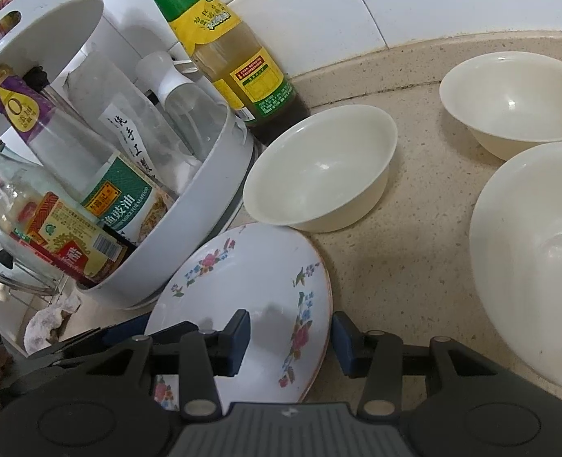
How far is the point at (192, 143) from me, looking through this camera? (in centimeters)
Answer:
Approximately 30.3 centimeters.
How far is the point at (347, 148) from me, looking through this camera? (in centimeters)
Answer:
Approximately 22.8 centimeters.
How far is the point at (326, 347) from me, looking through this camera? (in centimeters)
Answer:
Approximately 14.6 centimeters.
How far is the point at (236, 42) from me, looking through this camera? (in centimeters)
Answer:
Approximately 25.3 centimeters.
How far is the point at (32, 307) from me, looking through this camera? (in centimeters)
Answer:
Approximately 57.0 centimeters.
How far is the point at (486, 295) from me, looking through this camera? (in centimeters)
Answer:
Approximately 9.1 centimeters.
